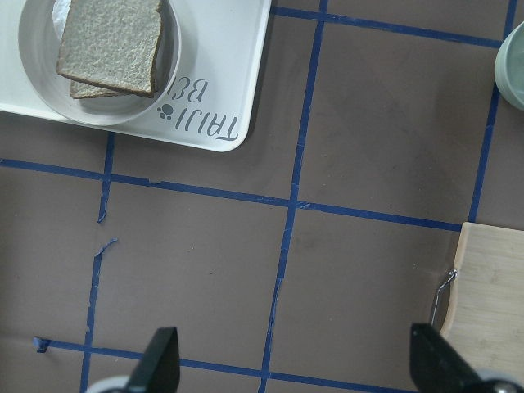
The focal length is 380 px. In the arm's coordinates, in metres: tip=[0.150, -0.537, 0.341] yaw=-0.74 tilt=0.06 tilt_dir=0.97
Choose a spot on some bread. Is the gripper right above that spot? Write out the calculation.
Bread: at (111, 36)
Going straight down, the gripper lands at: (276, 230)
Gap right in the image ≈ -0.187 m
Gap up in the image ≈ 0.234 m
Image right, in the arm's axes = (cos(yaw), sin(yaw)) = (cos(-0.74), sin(-0.74)) = (0.738, -0.674)
Image up, in the arm's axes = (-sin(yaw), cos(yaw)) = (0.674, 0.738)
Move = gap right * image right + gap up * image up = -0.187 * (0.738, -0.674) + 0.234 * (0.674, 0.738) = (0.020, 0.299) m
Target = tip + move = (0.150, -0.537) + (0.020, 0.299) = (0.170, -0.238) m
Distance to move = sqrt(0.020^2 + 0.299^2) = 0.300 m
Lined up (within 0.02 m)? 0.300 >= 0.02, so no
